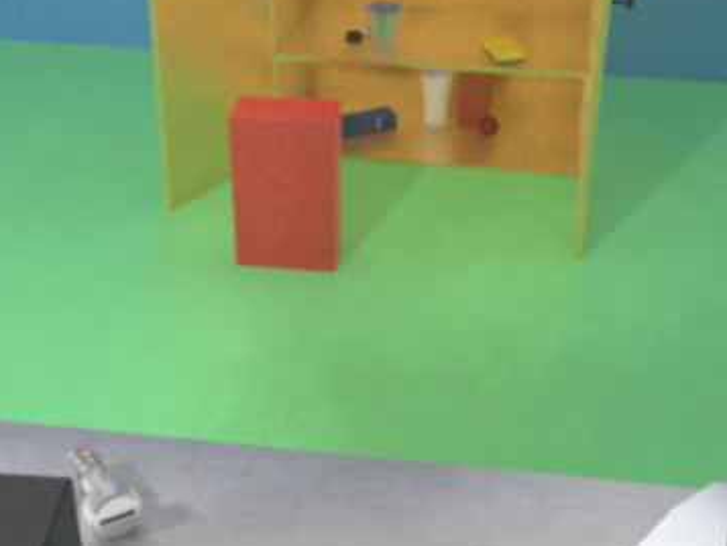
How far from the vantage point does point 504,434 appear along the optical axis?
185.5 cm

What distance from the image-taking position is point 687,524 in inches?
19.77

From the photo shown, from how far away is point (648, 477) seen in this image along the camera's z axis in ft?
5.853

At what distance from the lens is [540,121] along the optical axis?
2717 mm
